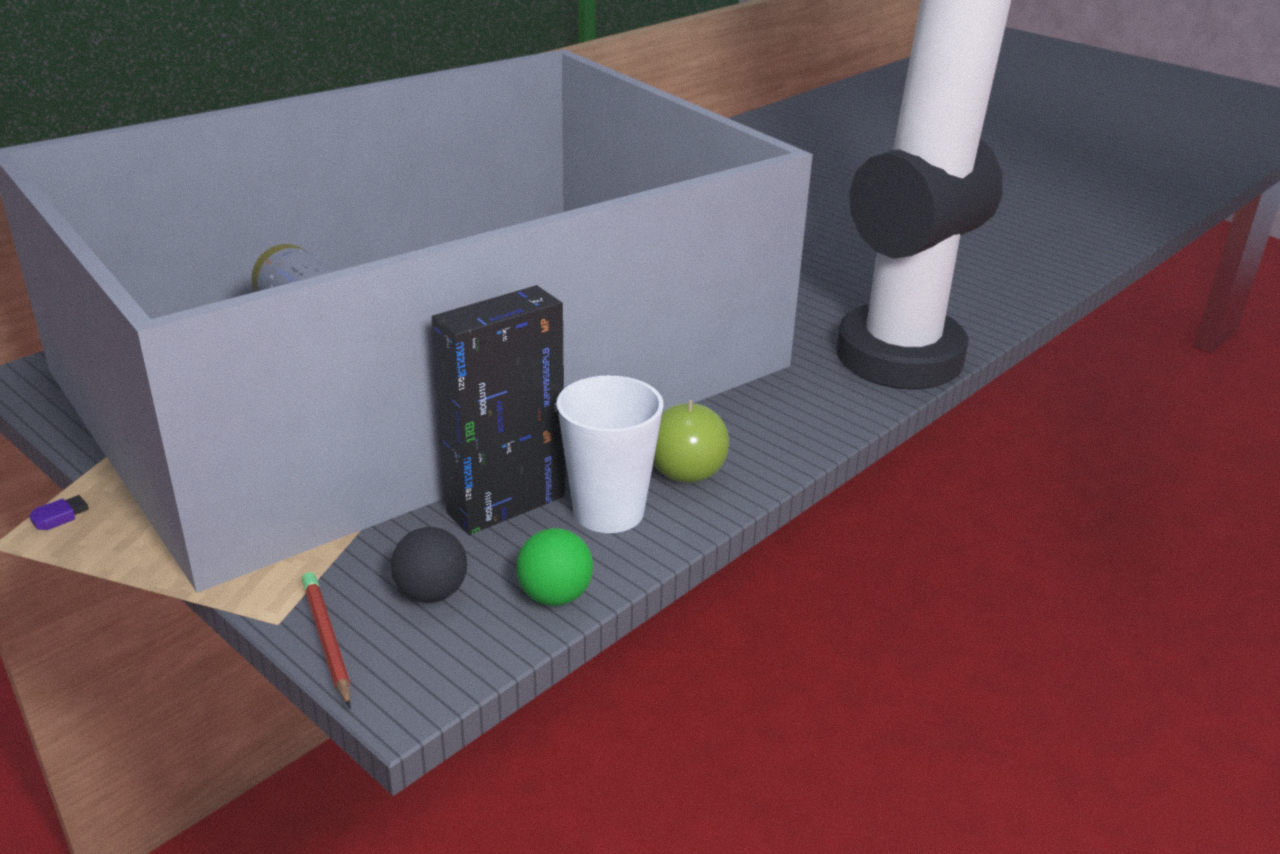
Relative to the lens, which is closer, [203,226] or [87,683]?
[203,226]

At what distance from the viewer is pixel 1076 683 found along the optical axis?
83.50 inches

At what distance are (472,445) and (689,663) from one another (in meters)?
1.300

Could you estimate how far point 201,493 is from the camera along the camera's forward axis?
2.830 ft

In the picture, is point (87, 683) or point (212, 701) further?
point (212, 701)

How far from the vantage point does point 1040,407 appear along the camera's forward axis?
290.5cm

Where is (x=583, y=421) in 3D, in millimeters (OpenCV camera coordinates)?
(-46, -4, 980)

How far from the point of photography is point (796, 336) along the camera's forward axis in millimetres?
1261

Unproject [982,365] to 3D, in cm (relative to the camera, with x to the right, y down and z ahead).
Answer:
(34.6, -6.2, 122.0)

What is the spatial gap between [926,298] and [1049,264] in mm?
358

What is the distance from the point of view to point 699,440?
0.995m

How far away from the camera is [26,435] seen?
1.070m

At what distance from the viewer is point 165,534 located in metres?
0.929

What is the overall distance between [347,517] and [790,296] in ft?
1.548

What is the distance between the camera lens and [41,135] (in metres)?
3.804

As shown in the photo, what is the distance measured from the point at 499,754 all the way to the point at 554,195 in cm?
97.0

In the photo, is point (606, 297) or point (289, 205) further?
point (289, 205)
